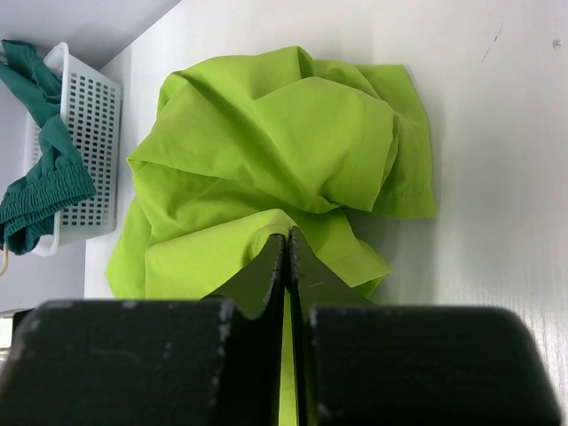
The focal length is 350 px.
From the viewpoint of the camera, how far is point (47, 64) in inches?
21.53

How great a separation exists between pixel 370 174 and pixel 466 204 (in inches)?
2.94

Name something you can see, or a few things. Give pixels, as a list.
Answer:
- fabric [275, 152]

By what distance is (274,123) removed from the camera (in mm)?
230

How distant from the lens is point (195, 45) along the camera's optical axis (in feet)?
1.448

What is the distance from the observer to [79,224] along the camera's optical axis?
0.509 meters

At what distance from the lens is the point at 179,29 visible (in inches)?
18.47

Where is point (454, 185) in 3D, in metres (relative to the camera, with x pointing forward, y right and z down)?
(0.249, 0.119, -0.013)

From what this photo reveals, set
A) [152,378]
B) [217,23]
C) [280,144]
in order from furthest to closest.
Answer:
[217,23] → [280,144] → [152,378]

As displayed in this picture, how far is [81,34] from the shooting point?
54.5 cm

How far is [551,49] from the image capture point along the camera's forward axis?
21.6cm

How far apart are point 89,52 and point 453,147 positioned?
0.609 metres

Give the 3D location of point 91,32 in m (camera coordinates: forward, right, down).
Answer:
(0.540, -0.306, -0.264)

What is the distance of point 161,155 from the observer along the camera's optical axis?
228mm

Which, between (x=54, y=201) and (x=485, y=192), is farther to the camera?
(x=54, y=201)

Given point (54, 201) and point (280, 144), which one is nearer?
point (280, 144)

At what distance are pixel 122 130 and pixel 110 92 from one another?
58 mm

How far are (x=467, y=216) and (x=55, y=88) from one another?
61.3 cm
